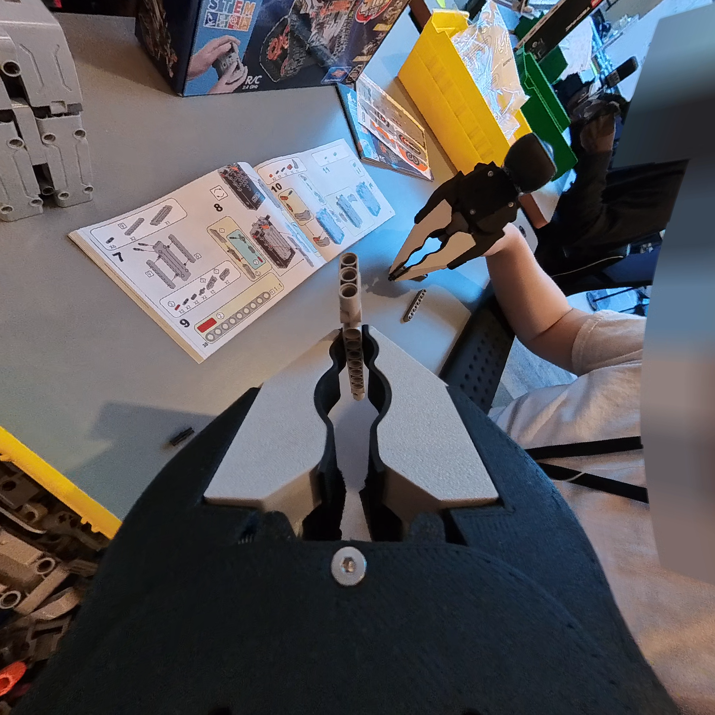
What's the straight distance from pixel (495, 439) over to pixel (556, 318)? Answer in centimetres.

I get 52.3 centimetres.

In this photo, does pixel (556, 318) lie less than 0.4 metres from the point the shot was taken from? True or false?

false

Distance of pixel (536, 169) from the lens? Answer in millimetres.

Pixel (536, 169) sits about 258 millimetres away.

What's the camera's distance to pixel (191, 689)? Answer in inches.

Close to 1.5 inches.

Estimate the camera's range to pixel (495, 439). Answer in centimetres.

Looks like 7.7 centimetres.

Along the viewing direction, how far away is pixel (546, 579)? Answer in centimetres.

5.2 centimetres or so.

